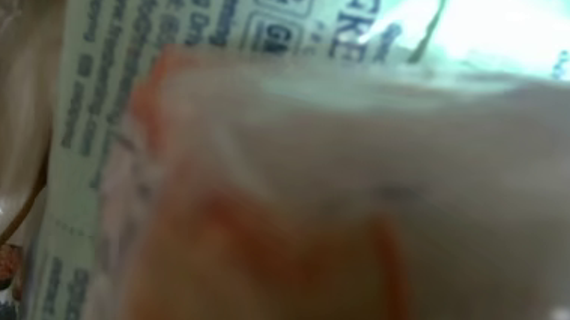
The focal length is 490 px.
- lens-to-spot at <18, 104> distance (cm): 11
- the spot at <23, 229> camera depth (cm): 12
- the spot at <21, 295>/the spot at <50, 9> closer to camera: spot at <50, 9>
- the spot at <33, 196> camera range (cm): 12
